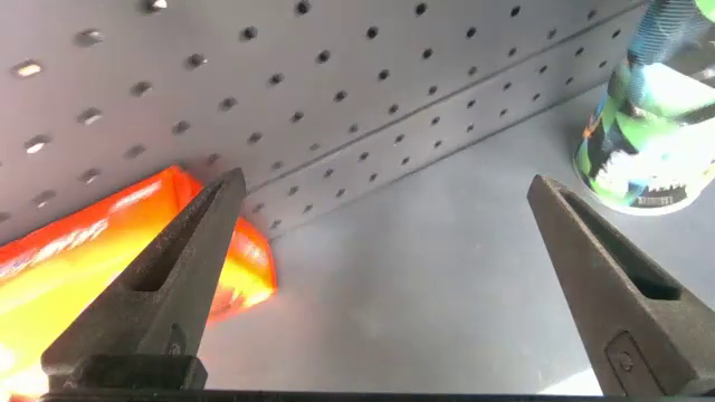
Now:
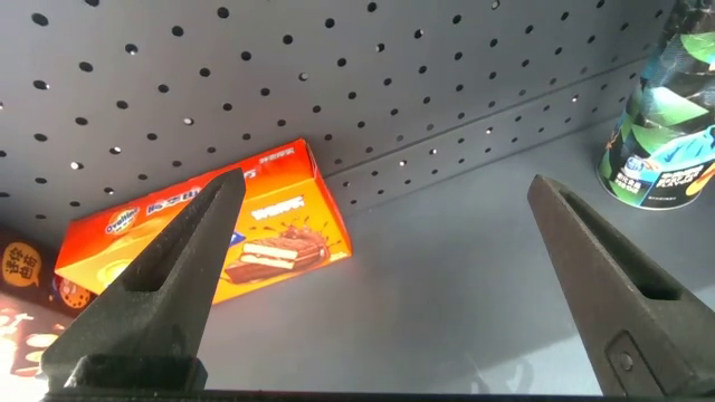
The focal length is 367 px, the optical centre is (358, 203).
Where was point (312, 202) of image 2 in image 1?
hidden
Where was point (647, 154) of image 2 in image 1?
[635, 150]
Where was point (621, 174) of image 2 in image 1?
[603, 171]
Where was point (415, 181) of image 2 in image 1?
[351, 190]
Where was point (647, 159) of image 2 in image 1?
[635, 155]
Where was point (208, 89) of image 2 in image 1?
out of view
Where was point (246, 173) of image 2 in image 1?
[97, 224]
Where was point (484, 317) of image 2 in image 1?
[437, 366]
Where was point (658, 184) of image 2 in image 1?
[650, 183]
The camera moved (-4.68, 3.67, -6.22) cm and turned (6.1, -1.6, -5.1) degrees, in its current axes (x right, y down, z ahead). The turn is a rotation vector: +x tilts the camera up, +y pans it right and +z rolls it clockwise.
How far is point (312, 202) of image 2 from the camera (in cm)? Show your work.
Same point in image 1: hidden, so can't triangulate
Depth ≈ 23.4 cm
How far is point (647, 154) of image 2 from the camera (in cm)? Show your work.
Same point in image 1: (635, 150)
Lens distortion: small
Corrected for the turn = (635, 150) rotated by (-6.1, 1.6, 5.1) degrees = (652, 214)
Parallax in y = 214 - 154 = 60 px
Pixels from centre = 214 - 203 = 11 px
Depth = (focal length · move down - pixels from centre · move ahead) / parallax = (367 · 3.67 - 11 · (-6.22)) / 60 = (1346.89 - (-68.42)) / 60 = 1415.31 / 60 = 23.6 cm
